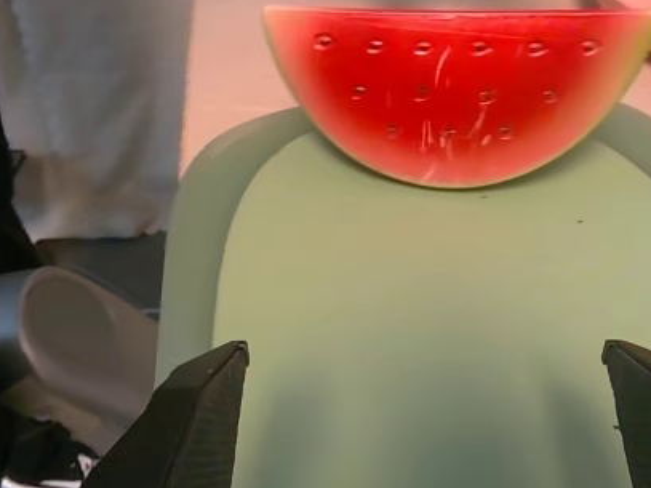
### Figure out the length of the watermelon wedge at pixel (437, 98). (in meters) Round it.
My estimate is 0.11 m.

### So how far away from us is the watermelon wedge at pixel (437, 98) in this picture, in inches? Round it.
Depth: 9 in.

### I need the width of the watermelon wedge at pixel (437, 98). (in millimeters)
About 62 mm.

